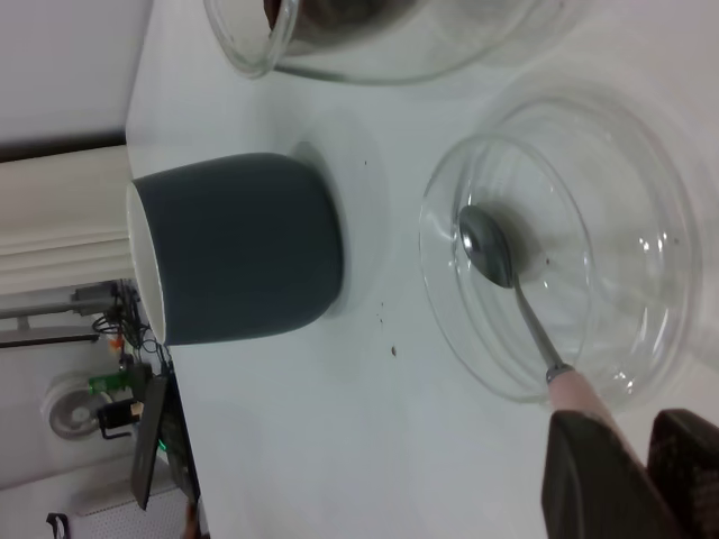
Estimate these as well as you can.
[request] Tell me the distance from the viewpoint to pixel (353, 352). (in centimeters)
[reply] 34.7
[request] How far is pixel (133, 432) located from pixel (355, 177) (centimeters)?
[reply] 231.0
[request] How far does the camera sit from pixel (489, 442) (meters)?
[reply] 0.248
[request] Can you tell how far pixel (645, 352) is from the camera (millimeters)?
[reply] 174
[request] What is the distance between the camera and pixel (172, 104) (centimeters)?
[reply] 61.6
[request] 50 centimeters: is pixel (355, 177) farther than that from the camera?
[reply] no
